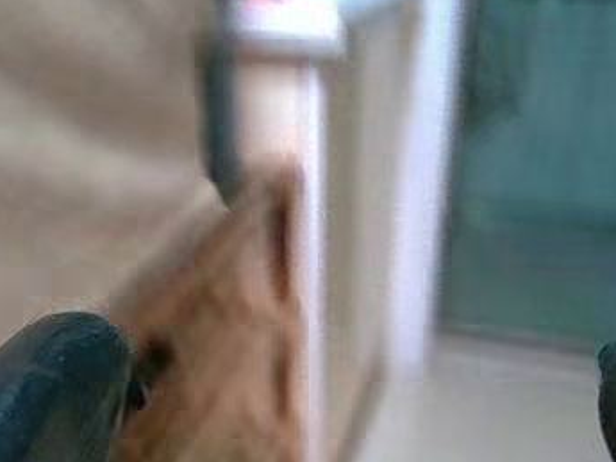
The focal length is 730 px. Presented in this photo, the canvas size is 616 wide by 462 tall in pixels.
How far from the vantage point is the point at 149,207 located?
532mm

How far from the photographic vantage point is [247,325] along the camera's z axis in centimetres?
82.4

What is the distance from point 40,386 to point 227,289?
72.1cm

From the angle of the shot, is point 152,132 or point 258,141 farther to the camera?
point 258,141

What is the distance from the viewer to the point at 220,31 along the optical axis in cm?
63.5

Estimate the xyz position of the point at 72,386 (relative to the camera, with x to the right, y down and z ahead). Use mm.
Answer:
(-25, 17, 77)

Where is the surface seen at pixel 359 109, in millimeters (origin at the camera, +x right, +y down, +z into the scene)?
(67, -153, 942)

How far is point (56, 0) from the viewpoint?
0.41 metres

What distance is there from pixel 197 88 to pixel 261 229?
0.25 m

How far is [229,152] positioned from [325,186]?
18.8 cm

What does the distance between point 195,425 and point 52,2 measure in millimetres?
422

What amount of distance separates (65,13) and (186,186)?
0.19 m

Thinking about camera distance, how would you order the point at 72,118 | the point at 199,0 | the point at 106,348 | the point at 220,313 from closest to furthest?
1. the point at 106,348
2. the point at 72,118
3. the point at 199,0
4. the point at 220,313

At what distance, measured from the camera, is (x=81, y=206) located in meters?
0.45

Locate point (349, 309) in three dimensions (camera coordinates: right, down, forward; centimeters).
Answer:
(6.0, 11.4, 104.5)

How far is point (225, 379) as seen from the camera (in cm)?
76.4

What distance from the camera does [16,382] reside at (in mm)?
73

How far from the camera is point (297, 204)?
836mm

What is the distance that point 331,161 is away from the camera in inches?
33.84

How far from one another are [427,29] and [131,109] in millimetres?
769

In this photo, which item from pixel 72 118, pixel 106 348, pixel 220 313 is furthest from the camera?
pixel 220 313
